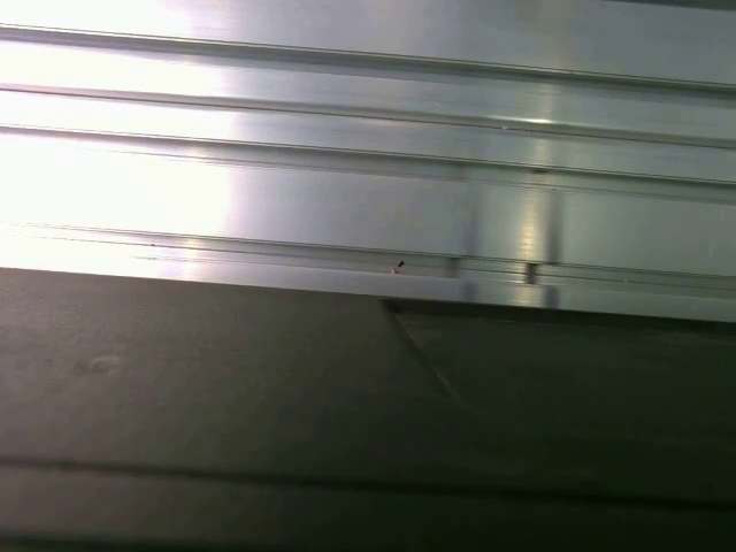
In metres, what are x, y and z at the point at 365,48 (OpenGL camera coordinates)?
(-0.001, 0.096, -0.185)

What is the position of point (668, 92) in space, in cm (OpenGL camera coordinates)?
(12.7, 8.0, -18.9)

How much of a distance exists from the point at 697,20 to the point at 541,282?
0.124 meters

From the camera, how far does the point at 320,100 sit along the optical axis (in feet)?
0.626

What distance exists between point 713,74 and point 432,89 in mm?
117

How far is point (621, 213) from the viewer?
0.674 ft

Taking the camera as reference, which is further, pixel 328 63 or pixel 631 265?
pixel 631 265

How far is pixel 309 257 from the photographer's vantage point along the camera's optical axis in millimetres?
206

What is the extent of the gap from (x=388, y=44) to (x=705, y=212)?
16.1cm

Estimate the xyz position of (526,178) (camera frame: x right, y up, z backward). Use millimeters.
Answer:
(71, 46, -201)

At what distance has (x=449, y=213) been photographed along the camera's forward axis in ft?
0.666

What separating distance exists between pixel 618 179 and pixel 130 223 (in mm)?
216

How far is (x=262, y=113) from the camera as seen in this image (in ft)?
0.629

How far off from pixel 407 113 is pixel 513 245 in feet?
0.246

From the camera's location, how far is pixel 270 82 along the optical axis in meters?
0.189

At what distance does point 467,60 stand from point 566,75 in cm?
4.2

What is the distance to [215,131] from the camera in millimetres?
192

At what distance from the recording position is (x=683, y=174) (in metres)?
0.197

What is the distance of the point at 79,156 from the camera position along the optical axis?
19.5cm
